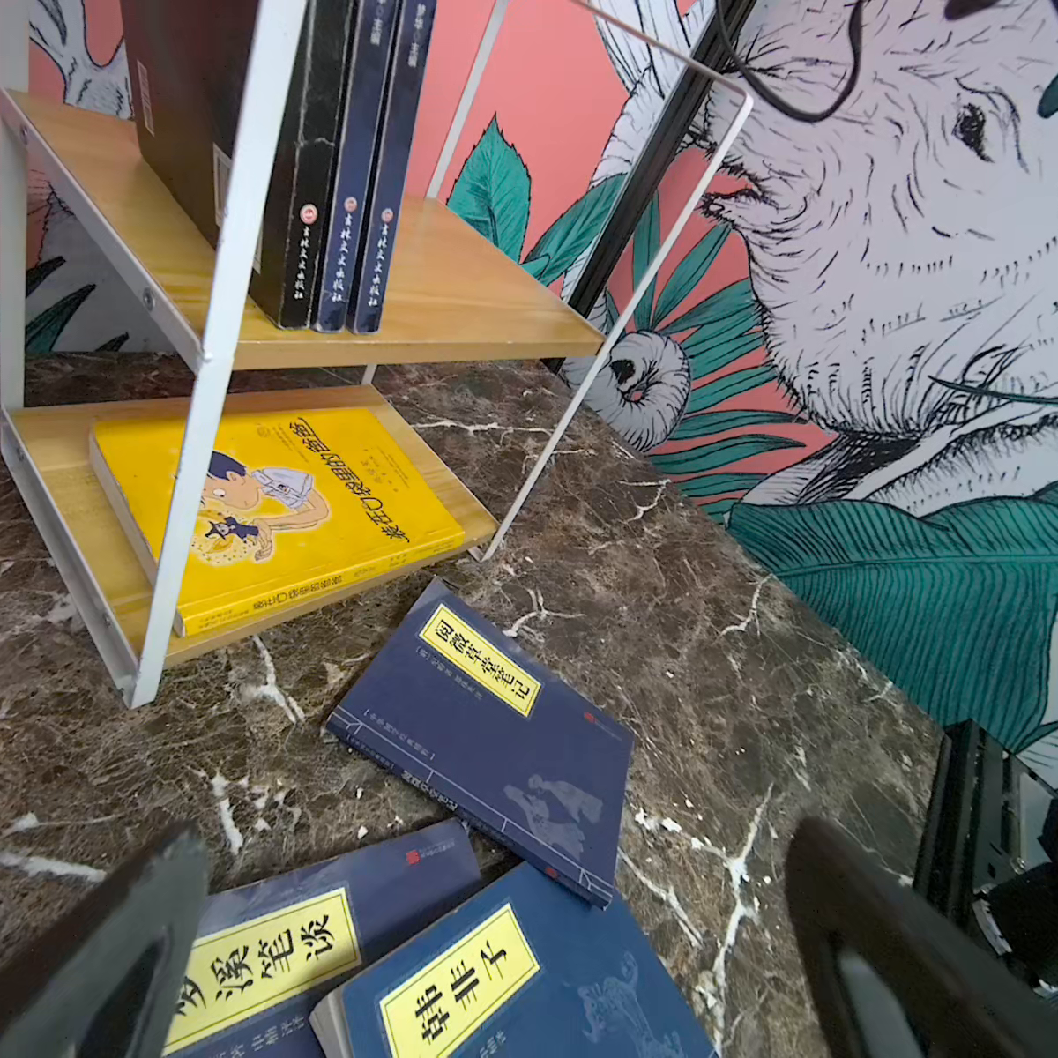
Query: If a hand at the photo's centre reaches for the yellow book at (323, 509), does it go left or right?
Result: Left.
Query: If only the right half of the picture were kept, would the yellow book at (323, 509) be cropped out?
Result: Yes.
